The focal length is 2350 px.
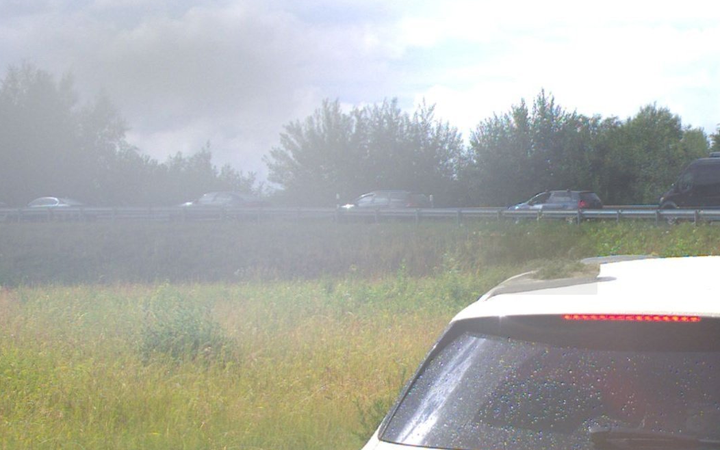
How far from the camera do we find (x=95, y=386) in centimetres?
2025

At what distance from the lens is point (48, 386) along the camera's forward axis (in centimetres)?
2093

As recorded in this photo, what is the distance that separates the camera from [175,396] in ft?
69.7

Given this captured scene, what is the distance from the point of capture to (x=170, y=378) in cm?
2205

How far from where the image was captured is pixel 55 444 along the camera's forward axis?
50.8 feet

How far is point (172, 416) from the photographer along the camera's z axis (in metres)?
20.6

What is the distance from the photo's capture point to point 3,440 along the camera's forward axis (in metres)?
17.2

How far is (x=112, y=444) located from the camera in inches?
659
